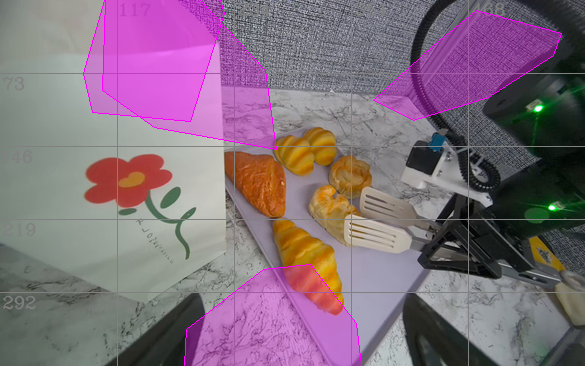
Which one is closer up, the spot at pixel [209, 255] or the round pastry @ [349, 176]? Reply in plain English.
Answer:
The spot at pixel [209, 255], I think.
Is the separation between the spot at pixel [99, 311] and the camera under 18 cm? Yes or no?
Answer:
no
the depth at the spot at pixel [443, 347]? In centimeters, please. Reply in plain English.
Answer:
It's roughly 6.5 cm from the lens.
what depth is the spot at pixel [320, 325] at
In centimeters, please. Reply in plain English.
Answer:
Roughly 28.4 cm.
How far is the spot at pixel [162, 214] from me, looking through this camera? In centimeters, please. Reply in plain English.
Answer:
Approximately 14.9 cm.
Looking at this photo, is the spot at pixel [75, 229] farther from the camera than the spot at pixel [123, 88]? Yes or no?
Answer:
yes
